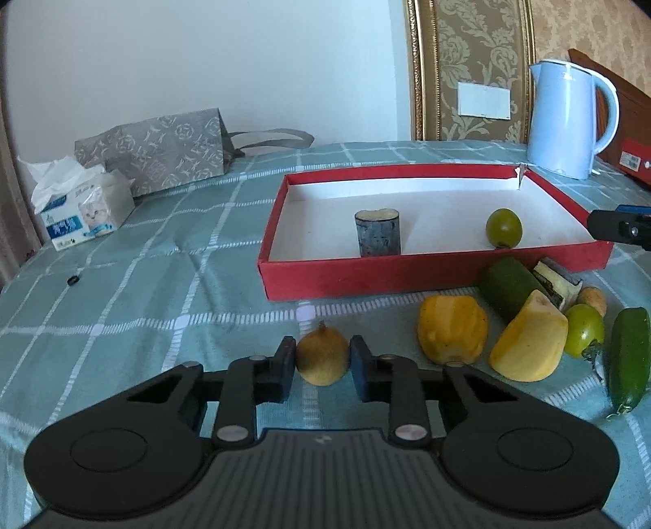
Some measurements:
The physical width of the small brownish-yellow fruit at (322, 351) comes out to 1.1 in.
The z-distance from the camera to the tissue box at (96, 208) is 12.9 in.
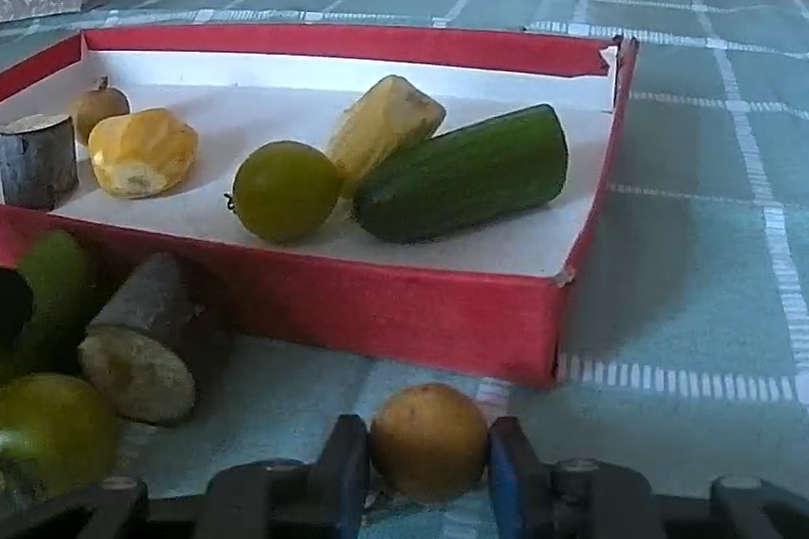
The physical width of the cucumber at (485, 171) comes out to 1.3 in.
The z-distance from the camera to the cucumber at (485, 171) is 9.6 in.
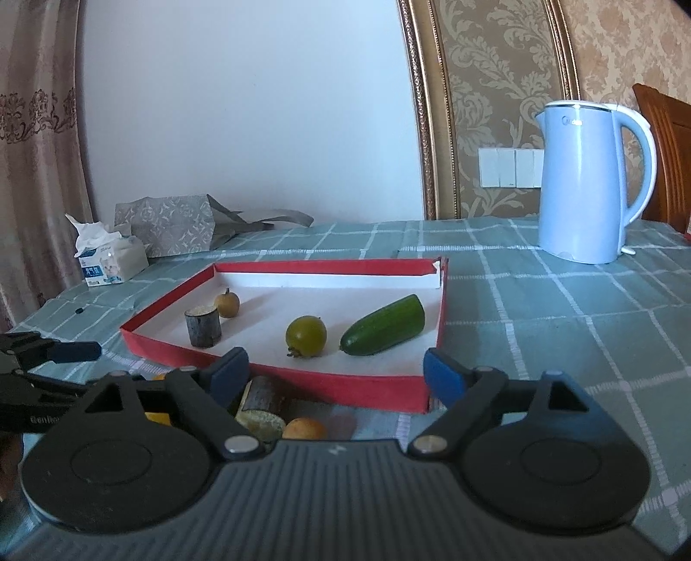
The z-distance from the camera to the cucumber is 10.2 in.
